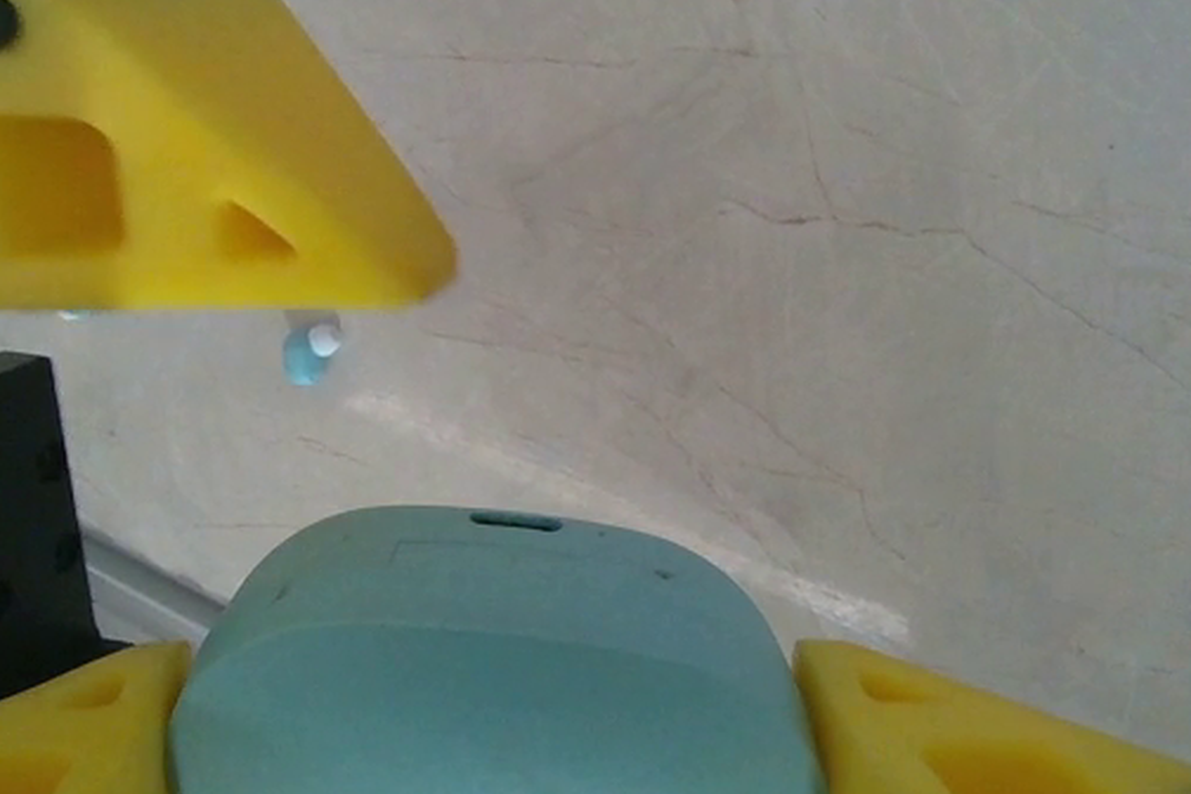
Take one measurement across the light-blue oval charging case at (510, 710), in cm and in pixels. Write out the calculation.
Actual size ≈ 5.4 cm
Opposite edges: (176, 710), (802, 710)
Size in pixels = 802 − 176 = 626 px
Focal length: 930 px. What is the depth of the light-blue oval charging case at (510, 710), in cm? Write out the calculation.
Distance = focal length × actual size / size in pixels = 930 × 5.4 / 626 = 8.0 cm
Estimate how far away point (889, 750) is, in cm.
6.9
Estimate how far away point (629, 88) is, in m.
0.301
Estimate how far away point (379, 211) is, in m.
0.077
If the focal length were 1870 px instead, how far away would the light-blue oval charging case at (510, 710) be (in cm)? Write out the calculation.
Distance = focal length × actual size / size in pixels = 1870 × 5.4 / 626 = 16.1 cm
